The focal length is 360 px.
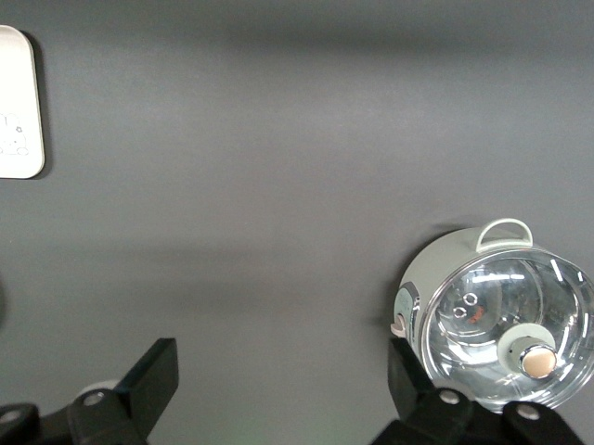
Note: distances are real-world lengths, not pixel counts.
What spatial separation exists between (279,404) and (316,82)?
54.2 centimetres

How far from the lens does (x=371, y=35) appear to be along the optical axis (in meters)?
0.51

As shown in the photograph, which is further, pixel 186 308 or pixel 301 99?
pixel 186 308

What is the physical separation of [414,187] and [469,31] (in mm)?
235

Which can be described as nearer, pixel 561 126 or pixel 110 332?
pixel 561 126

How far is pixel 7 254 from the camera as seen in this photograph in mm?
591

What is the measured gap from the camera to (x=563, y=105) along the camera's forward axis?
1.725ft

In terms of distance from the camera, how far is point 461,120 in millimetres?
533

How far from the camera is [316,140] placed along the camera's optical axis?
1.784ft

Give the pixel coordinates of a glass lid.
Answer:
(502, 315)

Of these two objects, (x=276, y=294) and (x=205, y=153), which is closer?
(x=205, y=153)

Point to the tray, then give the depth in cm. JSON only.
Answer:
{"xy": [19, 102], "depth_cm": 54.1}

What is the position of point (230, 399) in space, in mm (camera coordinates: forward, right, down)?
(633, -122, 311)

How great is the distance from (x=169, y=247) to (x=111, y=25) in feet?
1.11

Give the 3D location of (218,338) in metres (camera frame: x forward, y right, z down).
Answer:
(0.611, -0.138, 0.196)

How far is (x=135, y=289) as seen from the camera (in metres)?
0.60

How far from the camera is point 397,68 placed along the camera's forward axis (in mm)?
521

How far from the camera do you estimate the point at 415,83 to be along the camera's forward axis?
52.5cm

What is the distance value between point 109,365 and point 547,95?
0.83 metres
